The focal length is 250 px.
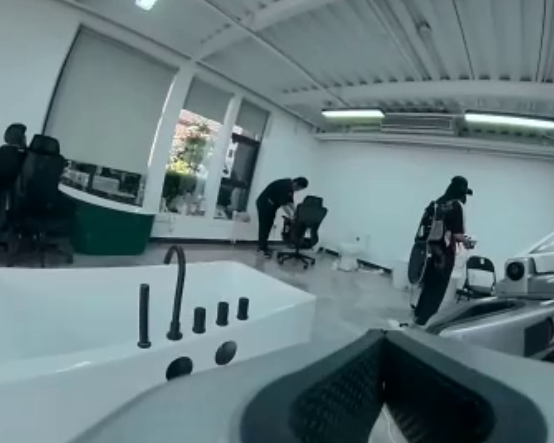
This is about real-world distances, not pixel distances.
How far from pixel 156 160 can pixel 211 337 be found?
342.4 centimetres

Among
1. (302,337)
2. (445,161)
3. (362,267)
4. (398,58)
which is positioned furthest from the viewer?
(362,267)

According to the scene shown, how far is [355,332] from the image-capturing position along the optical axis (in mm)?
2078

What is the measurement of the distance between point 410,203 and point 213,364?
394.2cm

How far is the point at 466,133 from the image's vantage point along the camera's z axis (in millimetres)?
3124

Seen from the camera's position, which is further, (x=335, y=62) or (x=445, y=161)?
(x=445, y=161)

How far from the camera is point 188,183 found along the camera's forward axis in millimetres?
4169

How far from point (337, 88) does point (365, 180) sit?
1855mm

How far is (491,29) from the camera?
116.8 centimetres

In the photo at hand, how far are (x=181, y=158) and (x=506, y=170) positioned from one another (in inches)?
200.23

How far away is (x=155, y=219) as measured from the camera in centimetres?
385.2

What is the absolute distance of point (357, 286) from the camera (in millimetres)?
3359

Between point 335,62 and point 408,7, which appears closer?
point 408,7

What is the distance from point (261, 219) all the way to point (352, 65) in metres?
2.797

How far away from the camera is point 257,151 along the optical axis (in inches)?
189.09

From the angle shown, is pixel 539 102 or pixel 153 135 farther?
pixel 153 135

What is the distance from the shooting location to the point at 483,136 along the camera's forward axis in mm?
2917

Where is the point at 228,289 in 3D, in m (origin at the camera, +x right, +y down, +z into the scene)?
(-0.343, 0.457, 1.770)

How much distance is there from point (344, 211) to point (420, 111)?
2.430 m

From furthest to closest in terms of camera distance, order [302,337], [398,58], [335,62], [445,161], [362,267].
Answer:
[362,267] → [445,161] → [335,62] → [398,58] → [302,337]

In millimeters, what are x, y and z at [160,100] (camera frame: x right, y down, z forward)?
(-1796, -1687, 3566)

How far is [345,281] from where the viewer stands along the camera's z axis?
3.548m

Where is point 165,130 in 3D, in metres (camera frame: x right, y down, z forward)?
(-1.683, -1.271, 3.665)
